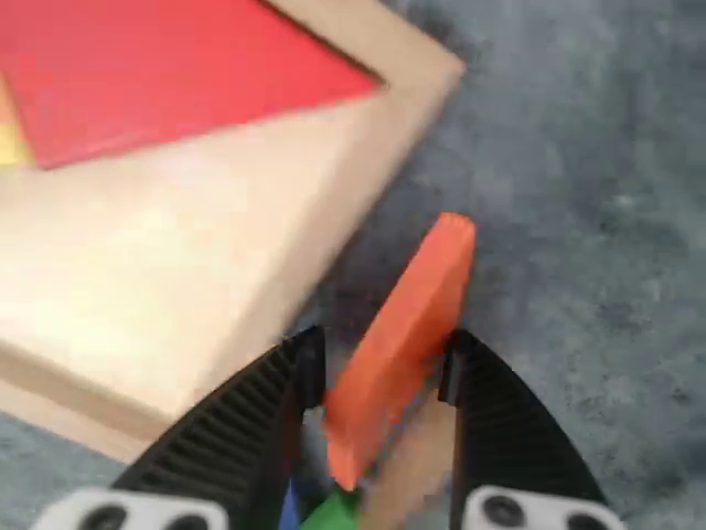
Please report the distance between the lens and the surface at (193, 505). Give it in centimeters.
7.3
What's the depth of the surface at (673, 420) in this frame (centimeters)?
13.2
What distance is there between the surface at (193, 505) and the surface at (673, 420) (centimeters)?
12.4
